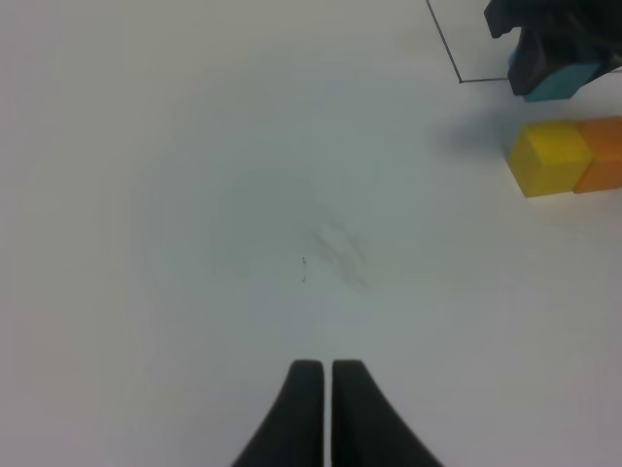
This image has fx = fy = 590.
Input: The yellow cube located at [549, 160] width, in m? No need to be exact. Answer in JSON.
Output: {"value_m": 0.05}
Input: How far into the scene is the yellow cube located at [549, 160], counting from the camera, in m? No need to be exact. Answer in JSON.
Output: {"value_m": 0.38}
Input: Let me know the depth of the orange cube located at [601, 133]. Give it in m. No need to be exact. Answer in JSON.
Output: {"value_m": 0.39}
